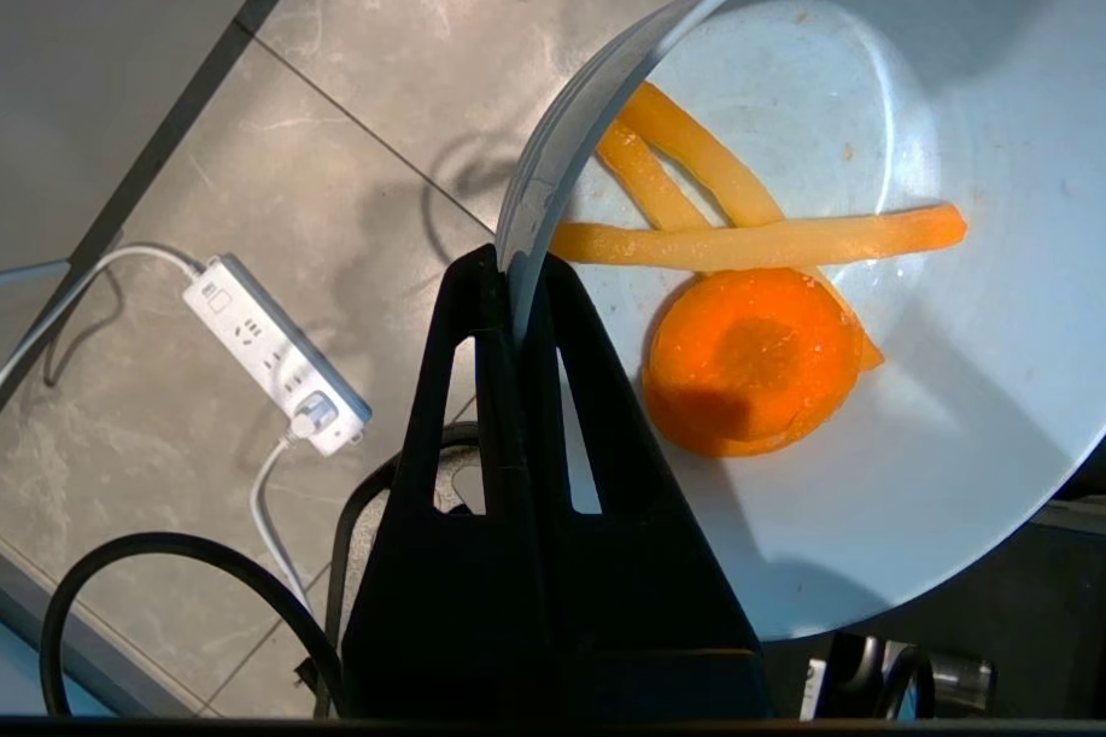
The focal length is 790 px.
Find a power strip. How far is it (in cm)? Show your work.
Location: (228, 298)
Endpoints: (203, 271), (354, 441)
Size in the image = √((354 - 203)² + (441 - 271)²) = 227 px
Real size ≈ 21.6 cm
Depth = focal length × real size / size in the image = 790 × 21.6 / 227 = 75.2 cm
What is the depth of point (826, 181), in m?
0.207
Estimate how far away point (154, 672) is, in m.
0.880
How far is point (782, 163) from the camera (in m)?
0.204
